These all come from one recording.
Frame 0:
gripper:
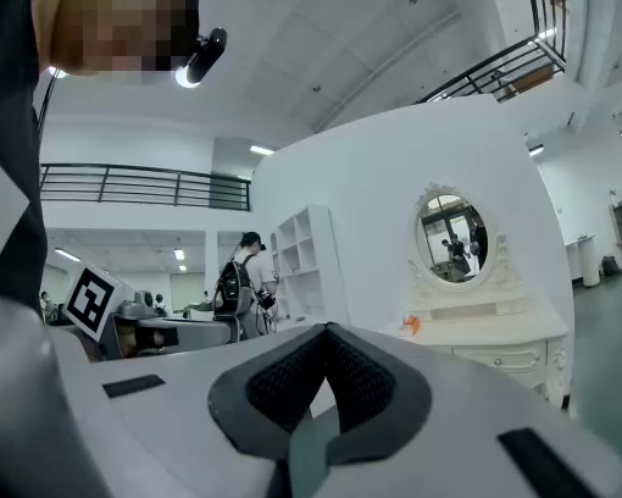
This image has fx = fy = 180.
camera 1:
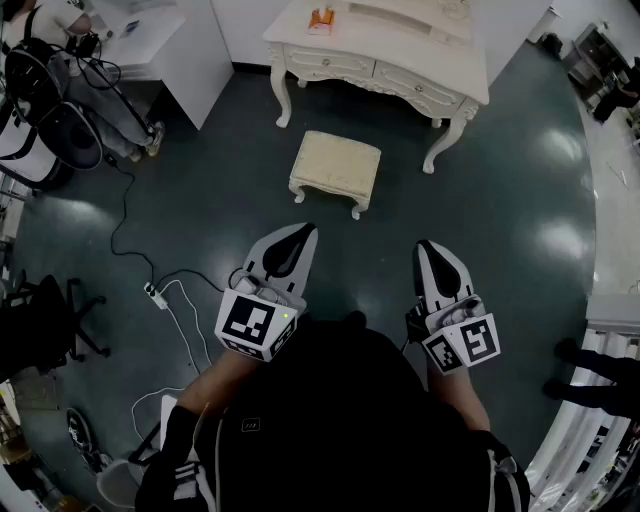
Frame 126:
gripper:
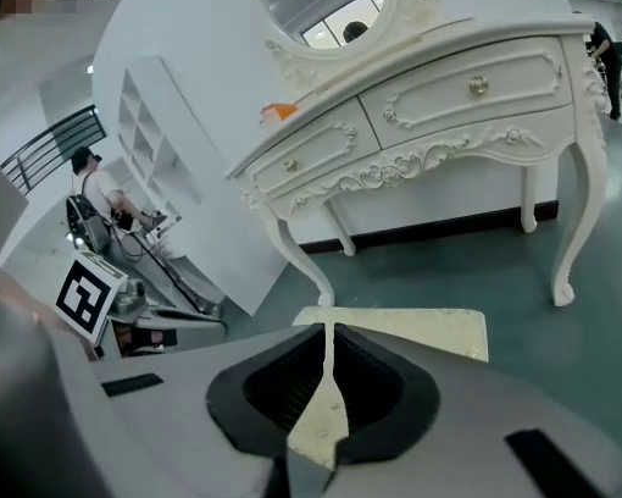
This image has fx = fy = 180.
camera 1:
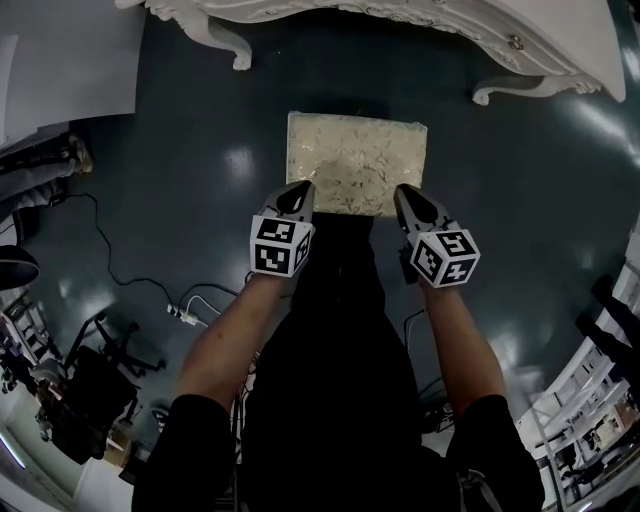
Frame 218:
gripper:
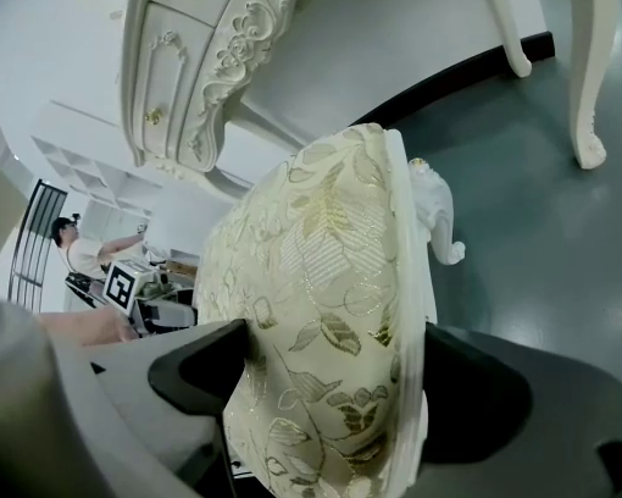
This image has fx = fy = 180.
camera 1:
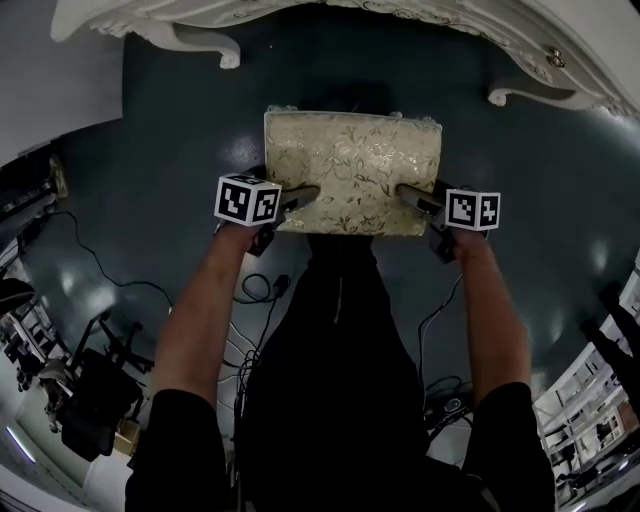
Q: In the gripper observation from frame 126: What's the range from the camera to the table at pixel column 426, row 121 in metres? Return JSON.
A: {"result_m": 0.24}
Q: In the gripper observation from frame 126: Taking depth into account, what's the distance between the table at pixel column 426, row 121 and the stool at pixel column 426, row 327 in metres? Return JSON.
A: {"result_m": 0.34}
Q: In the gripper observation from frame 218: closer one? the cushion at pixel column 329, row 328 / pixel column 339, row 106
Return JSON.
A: {"result": "cushion at pixel column 329, row 328"}
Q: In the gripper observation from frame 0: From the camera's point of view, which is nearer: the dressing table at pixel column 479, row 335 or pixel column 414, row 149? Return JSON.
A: {"result": "dressing table at pixel column 479, row 335"}
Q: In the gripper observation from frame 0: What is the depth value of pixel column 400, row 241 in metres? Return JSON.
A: {"result_m": 1.23}
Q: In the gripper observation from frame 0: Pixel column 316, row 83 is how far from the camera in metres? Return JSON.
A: {"result_m": 3.57}
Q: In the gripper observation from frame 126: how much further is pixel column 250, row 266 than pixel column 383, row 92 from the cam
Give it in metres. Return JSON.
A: {"result_m": 1.02}
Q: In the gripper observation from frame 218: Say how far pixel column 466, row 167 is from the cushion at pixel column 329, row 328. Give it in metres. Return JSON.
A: {"result_m": 0.54}
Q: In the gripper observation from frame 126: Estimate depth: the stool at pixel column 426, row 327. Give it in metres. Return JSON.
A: {"result_m": 0.22}
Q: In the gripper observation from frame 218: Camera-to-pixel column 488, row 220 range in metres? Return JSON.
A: {"result_m": 0.31}
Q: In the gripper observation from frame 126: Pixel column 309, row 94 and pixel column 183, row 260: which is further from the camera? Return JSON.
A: {"result": "pixel column 183, row 260"}
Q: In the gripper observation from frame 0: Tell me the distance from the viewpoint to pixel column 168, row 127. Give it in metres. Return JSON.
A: {"result_m": 3.18}
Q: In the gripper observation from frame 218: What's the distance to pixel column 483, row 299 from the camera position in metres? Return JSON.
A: {"result_m": 0.30}
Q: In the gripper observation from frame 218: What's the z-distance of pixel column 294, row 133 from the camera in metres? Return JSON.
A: {"result_m": 0.83}
